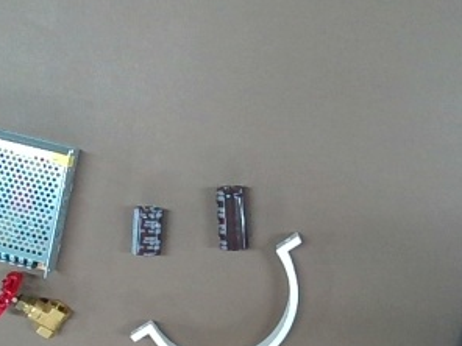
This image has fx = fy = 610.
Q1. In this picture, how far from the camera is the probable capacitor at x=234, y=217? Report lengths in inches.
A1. 23

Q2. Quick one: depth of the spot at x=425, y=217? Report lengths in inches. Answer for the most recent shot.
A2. 24

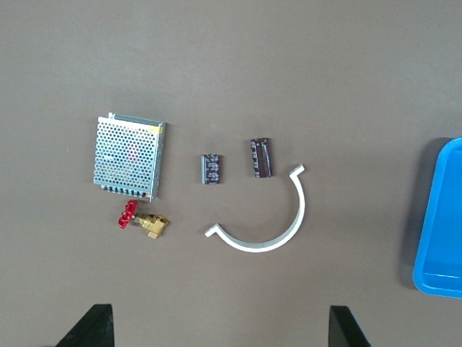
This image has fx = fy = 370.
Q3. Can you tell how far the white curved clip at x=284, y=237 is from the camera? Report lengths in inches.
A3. 24

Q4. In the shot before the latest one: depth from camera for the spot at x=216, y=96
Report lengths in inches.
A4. 24

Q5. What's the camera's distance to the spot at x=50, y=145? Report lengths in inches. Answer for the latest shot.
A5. 25

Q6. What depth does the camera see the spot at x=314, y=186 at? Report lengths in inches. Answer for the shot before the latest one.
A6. 24

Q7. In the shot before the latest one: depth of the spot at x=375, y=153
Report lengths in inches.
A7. 24

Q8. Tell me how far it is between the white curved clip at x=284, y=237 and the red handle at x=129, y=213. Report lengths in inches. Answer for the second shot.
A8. 10

